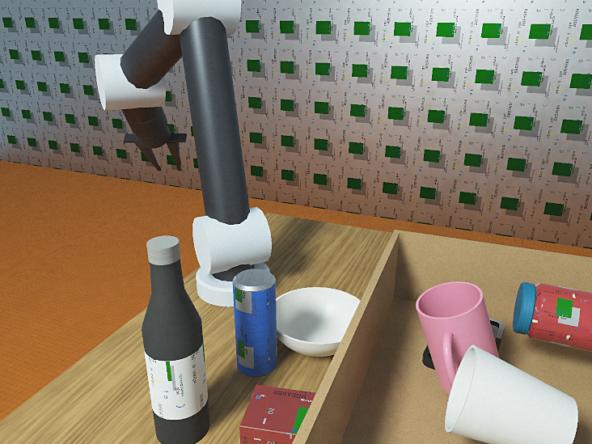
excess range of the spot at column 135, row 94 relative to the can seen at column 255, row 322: 253 millimetres
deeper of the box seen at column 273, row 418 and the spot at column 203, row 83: The spot at column 203, row 83
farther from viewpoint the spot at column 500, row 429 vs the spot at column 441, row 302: The spot at column 441, row 302
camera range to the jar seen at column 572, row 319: 572 millimetres
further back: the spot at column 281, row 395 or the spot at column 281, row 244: The spot at column 281, row 244
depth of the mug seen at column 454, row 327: 543 millimetres
